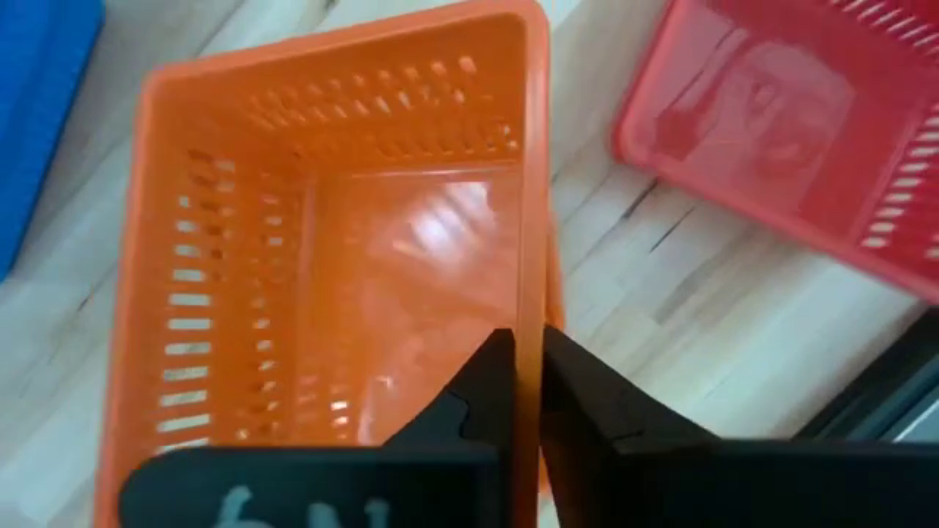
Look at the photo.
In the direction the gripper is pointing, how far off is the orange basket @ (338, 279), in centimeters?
Around 6.9 centimeters forward.

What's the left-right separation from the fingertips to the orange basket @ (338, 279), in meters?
Estimate: 0.063 meters left.

